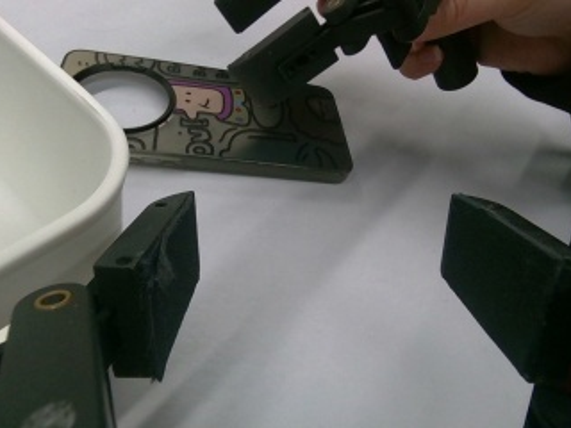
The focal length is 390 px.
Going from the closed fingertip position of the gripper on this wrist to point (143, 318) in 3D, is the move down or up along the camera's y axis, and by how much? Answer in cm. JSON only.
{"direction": "down", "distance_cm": 1.7}

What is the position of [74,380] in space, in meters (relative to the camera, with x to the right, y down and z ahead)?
(-0.027, 0.022, 0.049)

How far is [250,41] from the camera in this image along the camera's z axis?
295 millimetres

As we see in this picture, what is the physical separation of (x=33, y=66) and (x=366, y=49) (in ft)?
0.98

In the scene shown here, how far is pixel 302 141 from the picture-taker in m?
0.23

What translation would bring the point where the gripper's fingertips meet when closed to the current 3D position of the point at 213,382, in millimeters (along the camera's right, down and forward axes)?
(-36, 62, 36)

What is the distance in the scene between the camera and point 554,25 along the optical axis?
18.9cm

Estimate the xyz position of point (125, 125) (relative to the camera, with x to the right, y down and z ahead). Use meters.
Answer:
(-0.089, -0.049, 0.213)

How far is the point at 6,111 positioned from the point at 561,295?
0.15 metres

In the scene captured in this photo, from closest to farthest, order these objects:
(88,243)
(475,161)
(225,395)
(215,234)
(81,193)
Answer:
(88,243)
(81,193)
(225,395)
(215,234)
(475,161)

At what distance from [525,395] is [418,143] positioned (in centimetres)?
16.5

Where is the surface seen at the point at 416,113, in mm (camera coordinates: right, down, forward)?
(100, -77, 296)

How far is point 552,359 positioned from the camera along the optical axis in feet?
0.25

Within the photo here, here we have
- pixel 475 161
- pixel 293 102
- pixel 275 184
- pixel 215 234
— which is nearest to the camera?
pixel 215 234

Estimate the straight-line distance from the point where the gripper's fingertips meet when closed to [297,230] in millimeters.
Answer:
90

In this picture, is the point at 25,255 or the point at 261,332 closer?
the point at 25,255

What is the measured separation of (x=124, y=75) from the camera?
0.24m

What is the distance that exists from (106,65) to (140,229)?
0.595ft

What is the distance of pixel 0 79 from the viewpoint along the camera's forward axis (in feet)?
0.35

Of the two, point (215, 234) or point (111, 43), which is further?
point (111, 43)

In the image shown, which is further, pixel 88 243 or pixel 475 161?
pixel 475 161

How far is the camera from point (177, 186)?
19.8cm

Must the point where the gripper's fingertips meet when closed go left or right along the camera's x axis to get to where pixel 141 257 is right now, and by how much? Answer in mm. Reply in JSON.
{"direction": "left", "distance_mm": 35}

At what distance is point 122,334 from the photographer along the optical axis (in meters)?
0.07

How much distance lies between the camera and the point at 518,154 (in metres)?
0.30

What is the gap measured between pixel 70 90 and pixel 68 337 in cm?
5.5

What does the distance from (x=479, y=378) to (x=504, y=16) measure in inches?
6.63
